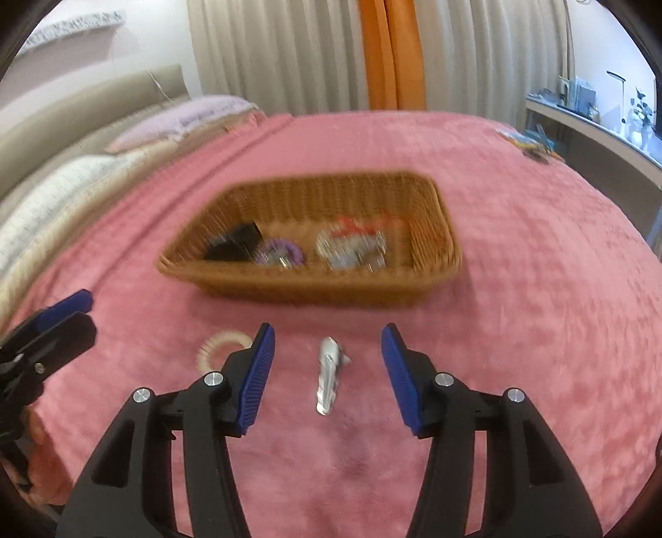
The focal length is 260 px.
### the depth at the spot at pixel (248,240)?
26 centimeters

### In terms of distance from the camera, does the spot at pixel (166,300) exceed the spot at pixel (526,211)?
No

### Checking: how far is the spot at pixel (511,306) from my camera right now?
20 centimeters

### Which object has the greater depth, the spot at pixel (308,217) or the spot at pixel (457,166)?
The spot at pixel (457,166)

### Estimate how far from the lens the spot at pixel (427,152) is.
53 centimeters

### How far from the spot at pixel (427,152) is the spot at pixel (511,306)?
46 centimeters

